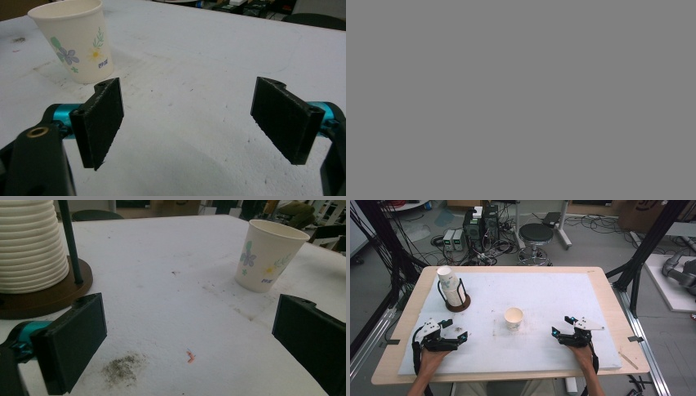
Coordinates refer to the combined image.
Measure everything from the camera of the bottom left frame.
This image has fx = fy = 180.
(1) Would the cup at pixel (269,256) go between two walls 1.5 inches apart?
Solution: no
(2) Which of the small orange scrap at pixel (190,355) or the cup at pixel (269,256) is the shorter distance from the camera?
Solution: the small orange scrap
